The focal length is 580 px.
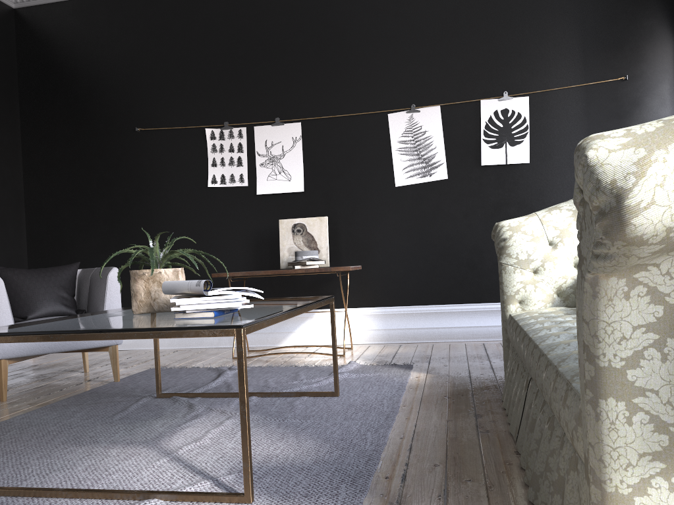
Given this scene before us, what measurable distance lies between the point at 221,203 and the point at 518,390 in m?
3.81

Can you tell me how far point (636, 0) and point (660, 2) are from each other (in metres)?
0.19

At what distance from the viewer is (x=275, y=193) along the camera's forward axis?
5473mm

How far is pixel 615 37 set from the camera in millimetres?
4915

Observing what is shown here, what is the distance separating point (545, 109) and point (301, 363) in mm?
2971

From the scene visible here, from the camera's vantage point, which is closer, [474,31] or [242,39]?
[474,31]

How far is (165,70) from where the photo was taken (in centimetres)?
570

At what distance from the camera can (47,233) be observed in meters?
5.94

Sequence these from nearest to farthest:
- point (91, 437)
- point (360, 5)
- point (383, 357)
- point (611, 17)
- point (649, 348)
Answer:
point (649, 348)
point (91, 437)
point (383, 357)
point (611, 17)
point (360, 5)

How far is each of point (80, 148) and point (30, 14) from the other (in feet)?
4.90

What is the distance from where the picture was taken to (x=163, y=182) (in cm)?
569

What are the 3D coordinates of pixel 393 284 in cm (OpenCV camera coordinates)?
(51, 29, 525)

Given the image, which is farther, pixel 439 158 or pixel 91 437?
pixel 439 158

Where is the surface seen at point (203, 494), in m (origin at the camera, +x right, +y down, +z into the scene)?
(-0.42, 0.77, 1.84)

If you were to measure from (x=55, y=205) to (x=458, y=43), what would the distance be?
4207mm

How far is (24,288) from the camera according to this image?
397 cm

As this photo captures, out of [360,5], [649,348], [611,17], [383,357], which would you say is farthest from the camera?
[360,5]

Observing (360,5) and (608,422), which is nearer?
(608,422)

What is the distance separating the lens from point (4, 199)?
5.73 m

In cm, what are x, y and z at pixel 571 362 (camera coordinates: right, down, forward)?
(66, 31, 163)

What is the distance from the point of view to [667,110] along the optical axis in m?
4.83

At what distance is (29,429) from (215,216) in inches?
119

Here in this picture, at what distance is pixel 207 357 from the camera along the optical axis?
4.97m
